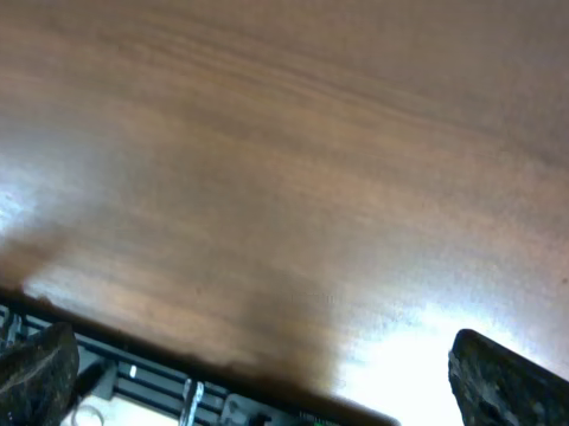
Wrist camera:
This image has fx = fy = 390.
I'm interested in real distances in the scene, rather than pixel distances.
**Question:** What is the direct line distance between the spot at pixel (x=153, y=192) and the spot at pixel (x=526, y=77)? Reply in plain English.
**Answer:** The spot at pixel (x=153, y=192) and the spot at pixel (x=526, y=77) are 38.7 cm apart.

**Question:** depth of the spot at pixel (x=153, y=192)
Reply in plain English.
**Answer:** The spot at pixel (x=153, y=192) appears at a camera distance of 41.9 cm.

**Question:** Let me know the depth of the spot at pixel (x=91, y=250). Reply in plain English.
**Answer:** The spot at pixel (x=91, y=250) has a depth from the camera of 43.7 cm.

**Question:** Taking depth into account, what's the distance between the spot at pixel (x=372, y=305) and the spot at pixel (x=153, y=276)? Reply in plain English.
**Answer:** A string stretched from the spot at pixel (x=372, y=305) to the spot at pixel (x=153, y=276) would measure 24.4 cm.

